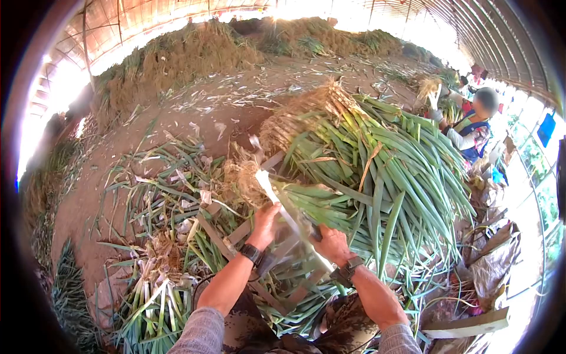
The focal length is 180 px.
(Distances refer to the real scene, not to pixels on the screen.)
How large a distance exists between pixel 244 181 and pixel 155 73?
244.7cm

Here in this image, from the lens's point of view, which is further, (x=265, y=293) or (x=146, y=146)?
(x=146, y=146)

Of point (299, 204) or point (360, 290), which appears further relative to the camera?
point (299, 204)

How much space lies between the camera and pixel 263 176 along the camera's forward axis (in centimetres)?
56.1

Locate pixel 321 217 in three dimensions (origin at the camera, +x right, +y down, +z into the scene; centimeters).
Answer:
(9.6, 14.2, 66.9)

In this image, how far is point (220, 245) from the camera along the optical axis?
2.035ft

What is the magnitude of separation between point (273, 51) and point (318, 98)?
10.839 ft

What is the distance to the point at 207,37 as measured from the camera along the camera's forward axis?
6.024 ft

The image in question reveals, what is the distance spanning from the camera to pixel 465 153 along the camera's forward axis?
92.9 centimetres

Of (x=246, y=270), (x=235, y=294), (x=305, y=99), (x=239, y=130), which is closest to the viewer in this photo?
(x=235, y=294)

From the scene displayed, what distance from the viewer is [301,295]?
55.4 centimetres

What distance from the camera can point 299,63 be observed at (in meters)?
2.920

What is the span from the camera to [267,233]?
481 mm

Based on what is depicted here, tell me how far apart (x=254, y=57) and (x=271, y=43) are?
983mm

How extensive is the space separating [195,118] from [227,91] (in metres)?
0.611

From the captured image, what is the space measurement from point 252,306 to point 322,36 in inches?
197.80

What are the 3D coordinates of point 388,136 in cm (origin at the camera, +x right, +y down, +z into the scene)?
(34.0, -16.0, 59.0)

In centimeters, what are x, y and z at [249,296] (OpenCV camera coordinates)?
(-13.4, 33.7, 43.5)

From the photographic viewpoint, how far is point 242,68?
2.391 metres

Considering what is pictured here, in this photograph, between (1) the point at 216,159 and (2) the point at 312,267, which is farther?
(1) the point at 216,159

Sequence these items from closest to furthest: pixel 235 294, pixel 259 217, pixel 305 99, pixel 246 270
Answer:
pixel 235 294 → pixel 246 270 → pixel 259 217 → pixel 305 99

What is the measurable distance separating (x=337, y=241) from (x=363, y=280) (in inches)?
5.22

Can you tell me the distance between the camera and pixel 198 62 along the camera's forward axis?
198.3 centimetres
